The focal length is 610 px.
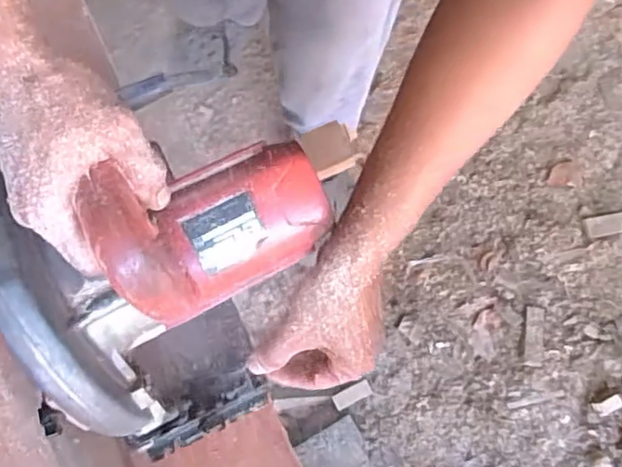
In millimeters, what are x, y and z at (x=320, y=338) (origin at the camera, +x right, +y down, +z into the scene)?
(7, 78, 454)

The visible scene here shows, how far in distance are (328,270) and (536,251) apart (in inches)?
36.31

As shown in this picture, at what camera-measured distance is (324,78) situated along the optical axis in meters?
0.756

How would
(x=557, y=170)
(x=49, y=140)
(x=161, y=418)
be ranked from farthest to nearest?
(x=557, y=170) → (x=161, y=418) → (x=49, y=140)

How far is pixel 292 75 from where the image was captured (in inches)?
31.18

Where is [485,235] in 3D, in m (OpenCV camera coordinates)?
(0.354, 0.004, 1.248)

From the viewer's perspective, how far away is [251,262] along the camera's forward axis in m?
0.425

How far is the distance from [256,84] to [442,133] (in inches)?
42.05

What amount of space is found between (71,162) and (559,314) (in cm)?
109.7

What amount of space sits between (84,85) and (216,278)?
15.0 centimetres

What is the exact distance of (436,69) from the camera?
37.5cm

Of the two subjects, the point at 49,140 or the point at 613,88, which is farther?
the point at 613,88

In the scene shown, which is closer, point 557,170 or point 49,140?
point 49,140

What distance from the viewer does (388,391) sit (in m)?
1.179

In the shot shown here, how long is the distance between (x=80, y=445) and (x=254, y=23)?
1058mm

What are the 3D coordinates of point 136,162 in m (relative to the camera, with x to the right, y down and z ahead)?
(-0.099, -0.040, 0.347)

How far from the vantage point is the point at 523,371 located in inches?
46.79

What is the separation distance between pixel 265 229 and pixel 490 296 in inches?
35.44

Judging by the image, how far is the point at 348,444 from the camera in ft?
3.752

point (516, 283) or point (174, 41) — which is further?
point (174, 41)

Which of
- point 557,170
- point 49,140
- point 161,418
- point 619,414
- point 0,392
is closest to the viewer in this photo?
point 49,140

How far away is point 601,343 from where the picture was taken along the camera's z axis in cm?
119.3

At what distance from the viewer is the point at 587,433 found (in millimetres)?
1147
